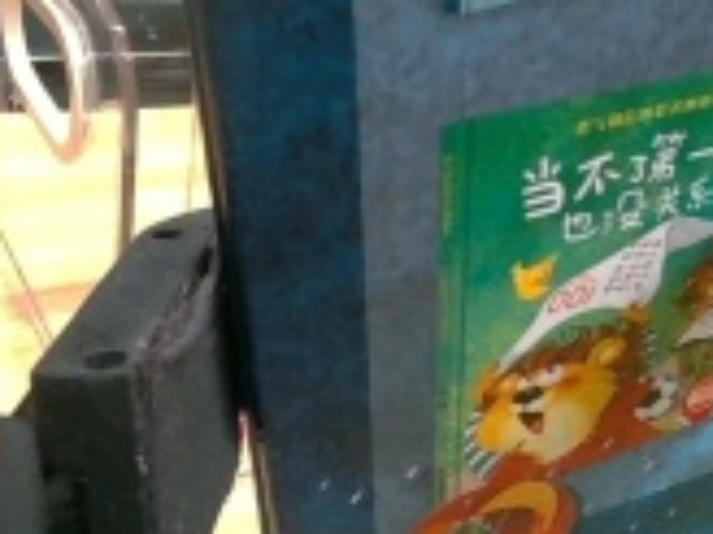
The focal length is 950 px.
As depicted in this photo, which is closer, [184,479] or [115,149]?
[184,479]

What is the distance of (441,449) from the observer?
0.324 ft

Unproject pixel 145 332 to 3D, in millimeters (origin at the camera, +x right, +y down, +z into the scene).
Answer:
(-16, 5, 75)

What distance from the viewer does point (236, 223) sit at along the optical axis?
0.078 m

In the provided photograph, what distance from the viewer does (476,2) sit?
75 mm

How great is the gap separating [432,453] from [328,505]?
0.012 metres

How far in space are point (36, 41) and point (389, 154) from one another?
0.234m

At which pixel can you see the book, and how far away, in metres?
[606, 32], 0.081 metres

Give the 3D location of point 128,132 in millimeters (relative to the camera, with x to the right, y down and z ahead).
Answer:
(-54, -32, 225)

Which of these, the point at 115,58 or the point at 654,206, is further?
the point at 115,58

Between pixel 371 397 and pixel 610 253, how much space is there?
0.028m

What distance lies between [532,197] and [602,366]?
0.025m

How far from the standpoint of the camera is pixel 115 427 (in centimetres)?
6.9

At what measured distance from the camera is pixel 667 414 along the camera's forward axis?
0.114 meters

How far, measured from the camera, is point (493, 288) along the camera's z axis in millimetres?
91

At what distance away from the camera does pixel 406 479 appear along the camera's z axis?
0.099 meters

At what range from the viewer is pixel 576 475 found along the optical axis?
113 millimetres

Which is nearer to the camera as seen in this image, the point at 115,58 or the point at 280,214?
the point at 280,214
